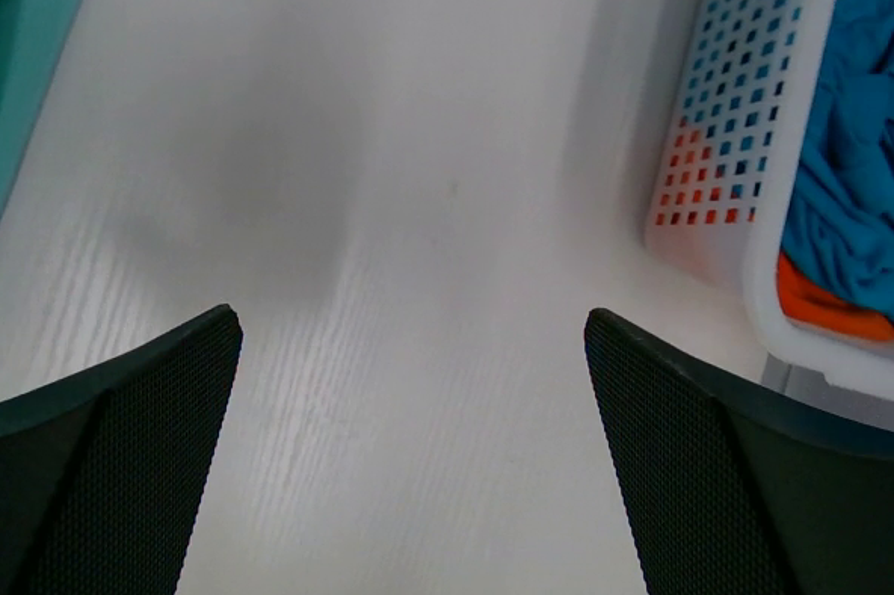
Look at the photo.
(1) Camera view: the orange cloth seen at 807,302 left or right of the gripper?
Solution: right
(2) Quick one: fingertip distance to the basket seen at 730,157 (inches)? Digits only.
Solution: 7.2
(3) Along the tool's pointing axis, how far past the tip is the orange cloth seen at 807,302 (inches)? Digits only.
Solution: 3.0
